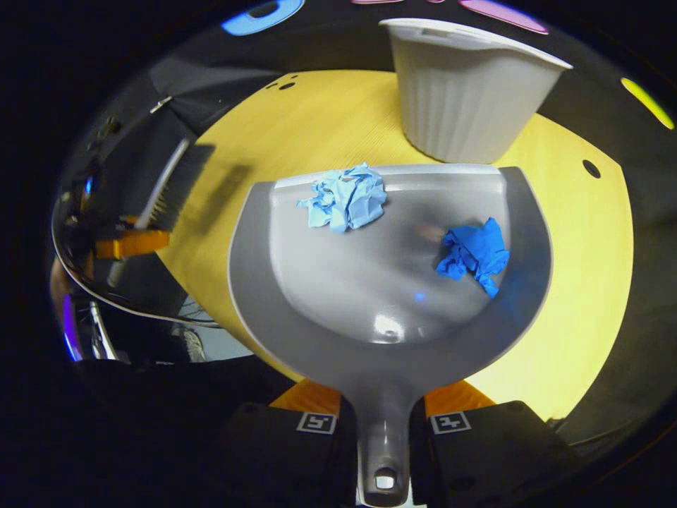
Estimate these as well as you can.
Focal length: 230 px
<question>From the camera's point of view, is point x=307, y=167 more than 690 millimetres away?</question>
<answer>no</answer>
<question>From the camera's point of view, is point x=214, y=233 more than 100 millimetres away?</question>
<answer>yes</answer>
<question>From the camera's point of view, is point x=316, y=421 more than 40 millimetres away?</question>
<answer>yes</answer>
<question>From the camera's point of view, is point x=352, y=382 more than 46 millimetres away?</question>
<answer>yes</answer>
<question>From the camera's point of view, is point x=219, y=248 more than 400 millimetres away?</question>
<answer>no</answer>
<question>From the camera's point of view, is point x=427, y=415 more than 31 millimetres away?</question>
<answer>yes</answer>
